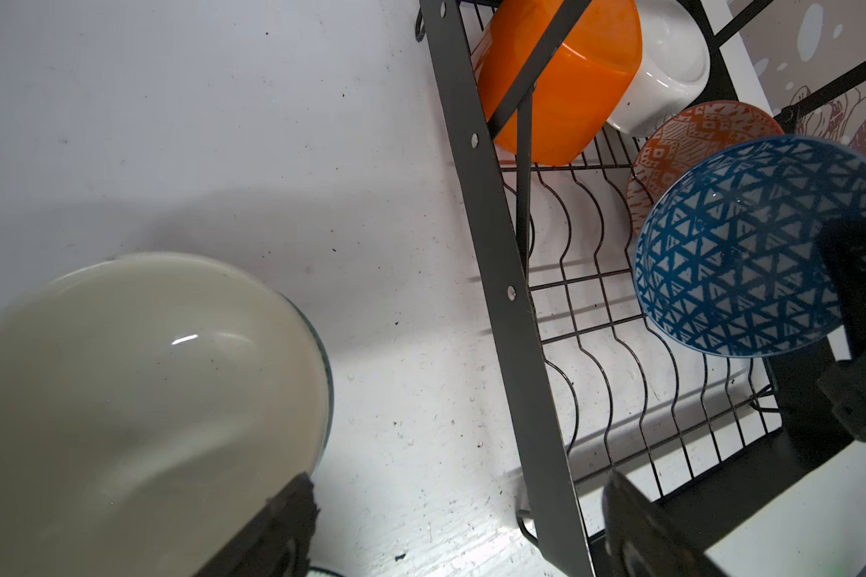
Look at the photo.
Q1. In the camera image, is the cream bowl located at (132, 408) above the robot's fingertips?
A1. Yes.

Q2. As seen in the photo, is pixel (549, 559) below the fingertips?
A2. Yes.

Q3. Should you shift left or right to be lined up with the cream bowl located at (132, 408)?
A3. I'd say left.

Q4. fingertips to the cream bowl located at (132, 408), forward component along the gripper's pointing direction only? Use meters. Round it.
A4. 0.06 m or so.

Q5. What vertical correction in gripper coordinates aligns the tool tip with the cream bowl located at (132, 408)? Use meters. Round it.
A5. It's 0.03 m down.

